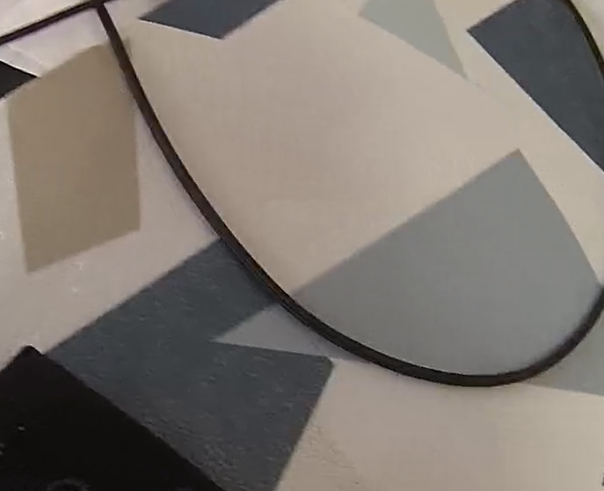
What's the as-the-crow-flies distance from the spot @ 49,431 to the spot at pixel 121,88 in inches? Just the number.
5.0
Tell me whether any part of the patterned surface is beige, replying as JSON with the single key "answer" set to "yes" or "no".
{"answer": "yes"}
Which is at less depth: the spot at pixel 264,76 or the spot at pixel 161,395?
spot at pixel 161,395
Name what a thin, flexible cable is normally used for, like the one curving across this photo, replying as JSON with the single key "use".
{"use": "carrying electrical power or data"}
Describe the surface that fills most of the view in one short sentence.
It is a pale surface printed with angular geometric shapes in blue-grey and tan.
